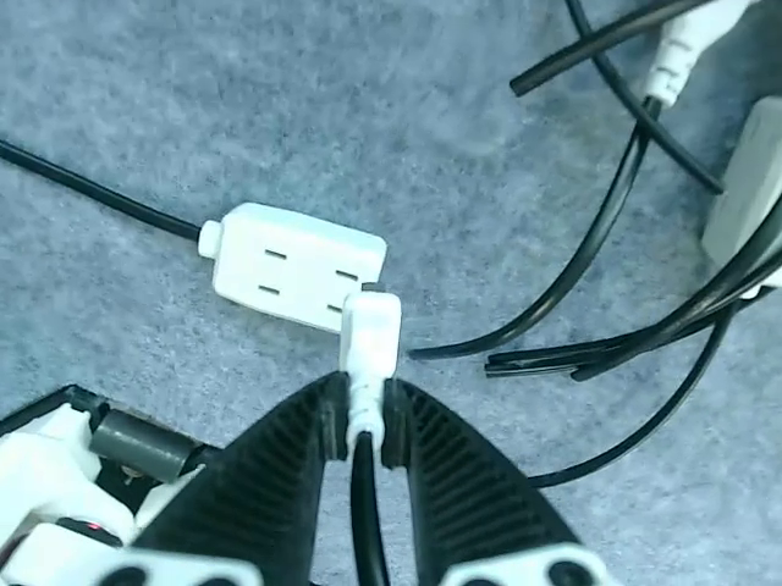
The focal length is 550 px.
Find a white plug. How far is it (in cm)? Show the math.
Pixel: (291, 265)
Edges: (273, 314), (301, 214)
Size in pixels = √((301 - 273)² + (314 - 214)²) = 104 px
Real size ≈ 3.3 cm
Depth = focal length · real size / size in pixels = 550 · 3.3 / 104 = 17.5 cm
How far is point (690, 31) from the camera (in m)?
0.140
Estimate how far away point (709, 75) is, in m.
0.157
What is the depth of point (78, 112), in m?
0.167
